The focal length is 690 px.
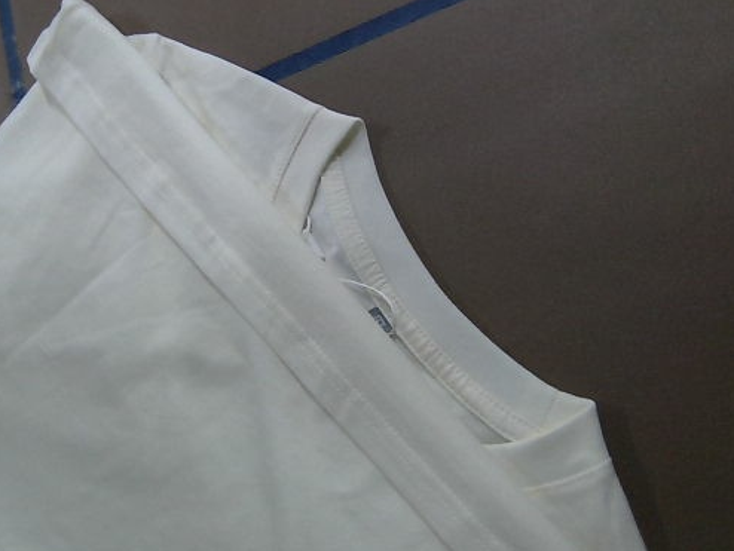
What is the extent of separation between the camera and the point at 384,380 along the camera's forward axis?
30.2 centimetres

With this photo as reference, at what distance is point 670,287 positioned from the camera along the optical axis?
0.278 meters

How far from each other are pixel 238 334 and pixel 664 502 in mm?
195

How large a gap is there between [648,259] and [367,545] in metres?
0.168

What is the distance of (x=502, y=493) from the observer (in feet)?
0.928

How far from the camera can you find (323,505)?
0.306 m

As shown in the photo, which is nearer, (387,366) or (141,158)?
(387,366)

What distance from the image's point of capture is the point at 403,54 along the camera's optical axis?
12.77 inches

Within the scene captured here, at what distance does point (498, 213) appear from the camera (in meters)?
0.303

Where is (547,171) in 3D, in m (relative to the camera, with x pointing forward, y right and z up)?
(0.298, 0.077, 0.044)

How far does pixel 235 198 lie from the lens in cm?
33.0

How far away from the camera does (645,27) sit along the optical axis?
292 mm

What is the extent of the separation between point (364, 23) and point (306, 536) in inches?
9.51

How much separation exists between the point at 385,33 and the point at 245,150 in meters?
0.087

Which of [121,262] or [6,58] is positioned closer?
[121,262]

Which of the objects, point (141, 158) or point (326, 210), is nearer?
point (326, 210)

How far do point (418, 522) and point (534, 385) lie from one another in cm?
7.6

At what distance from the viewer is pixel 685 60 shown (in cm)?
28.5

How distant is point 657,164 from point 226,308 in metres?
0.200

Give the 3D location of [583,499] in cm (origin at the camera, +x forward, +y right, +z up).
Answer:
(27.8, 8.6, -8.9)

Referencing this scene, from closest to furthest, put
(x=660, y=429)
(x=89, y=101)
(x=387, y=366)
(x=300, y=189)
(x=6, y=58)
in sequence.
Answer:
(x=660, y=429)
(x=387, y=366)
(x=300, y=189)
(x=89, y=101)
(x=6, y=58)

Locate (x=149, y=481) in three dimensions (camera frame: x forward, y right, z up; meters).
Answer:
(0.337, -0.109, -0.103)

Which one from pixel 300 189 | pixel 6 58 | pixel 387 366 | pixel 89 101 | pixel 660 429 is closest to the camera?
pixel 660 429
